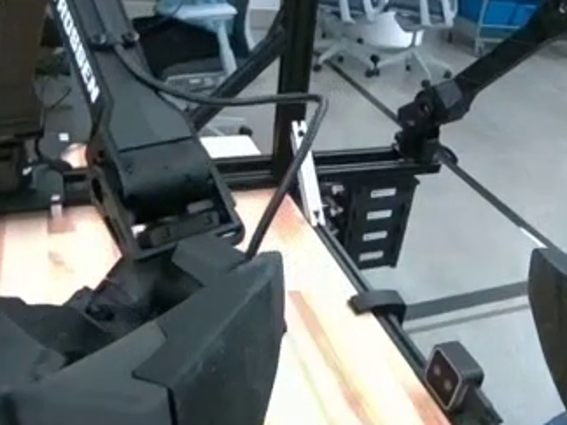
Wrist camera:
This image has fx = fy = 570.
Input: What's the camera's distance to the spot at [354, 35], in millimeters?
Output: The spot at [354, 35] sits about 4078 mm away.
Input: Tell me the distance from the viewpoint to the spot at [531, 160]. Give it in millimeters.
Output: Somewhere near 3224 mm.
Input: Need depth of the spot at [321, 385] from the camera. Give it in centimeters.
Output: About 54.1 cm.
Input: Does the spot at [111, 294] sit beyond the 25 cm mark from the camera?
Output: yes
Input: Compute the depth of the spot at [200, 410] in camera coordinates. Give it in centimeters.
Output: Close to 6.9 cm.
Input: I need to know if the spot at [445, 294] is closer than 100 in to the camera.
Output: yes
